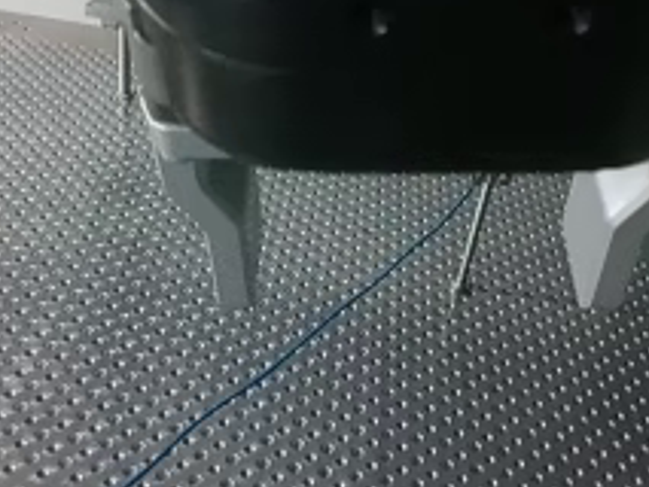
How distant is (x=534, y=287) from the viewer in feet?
2.567

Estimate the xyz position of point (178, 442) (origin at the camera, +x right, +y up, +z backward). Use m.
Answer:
(-0.094, -0.128, -0.595)

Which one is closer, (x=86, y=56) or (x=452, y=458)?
(x=452, y=458)

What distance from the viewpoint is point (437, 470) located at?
604 millimetres

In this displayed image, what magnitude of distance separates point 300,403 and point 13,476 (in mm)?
189

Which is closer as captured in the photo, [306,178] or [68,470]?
[68,470]

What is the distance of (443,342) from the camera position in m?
0.710

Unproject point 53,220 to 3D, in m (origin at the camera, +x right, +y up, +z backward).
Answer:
(-0.224, 0.019, -0.771)

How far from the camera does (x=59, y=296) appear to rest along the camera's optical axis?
69.3 centimetres

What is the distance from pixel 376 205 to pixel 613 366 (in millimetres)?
262

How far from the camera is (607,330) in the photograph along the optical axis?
749 millimetres

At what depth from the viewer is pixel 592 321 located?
0.756 metres

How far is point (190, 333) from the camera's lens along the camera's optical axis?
0.681 meters

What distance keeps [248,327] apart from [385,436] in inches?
5.49

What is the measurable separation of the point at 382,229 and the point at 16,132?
355 mm

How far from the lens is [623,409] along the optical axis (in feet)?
2.211

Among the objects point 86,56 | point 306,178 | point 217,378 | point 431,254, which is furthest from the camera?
point 86,56
